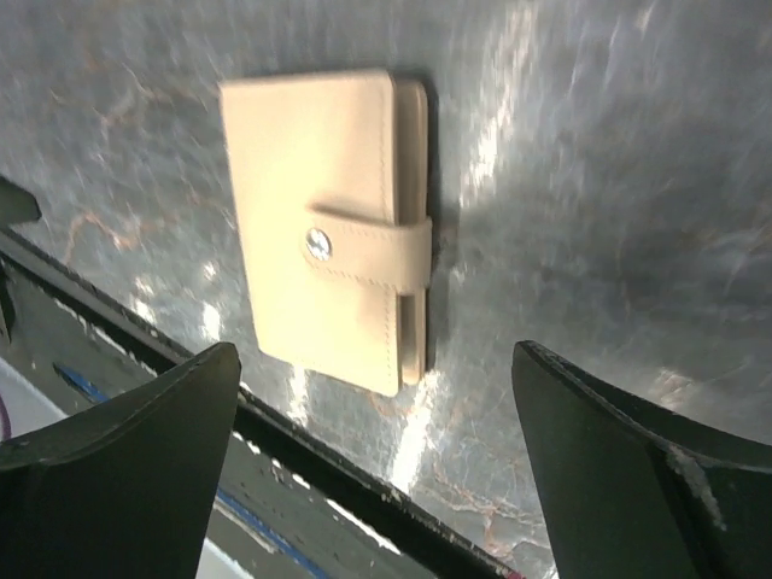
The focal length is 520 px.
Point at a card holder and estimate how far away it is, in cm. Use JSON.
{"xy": [327, 132], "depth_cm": 16.1}
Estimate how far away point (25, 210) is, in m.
0.240
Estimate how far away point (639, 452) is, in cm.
7.6
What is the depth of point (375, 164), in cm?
15.5
